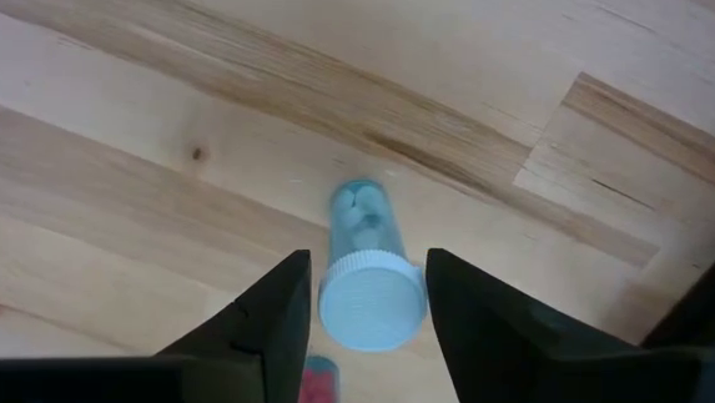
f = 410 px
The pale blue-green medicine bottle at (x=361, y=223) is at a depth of 12 cm.
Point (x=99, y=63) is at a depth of 13 cm.
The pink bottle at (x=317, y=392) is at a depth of 16 cm.
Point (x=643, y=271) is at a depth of 16 cm.
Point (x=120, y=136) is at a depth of 14 cm.
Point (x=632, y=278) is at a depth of 16 cm.
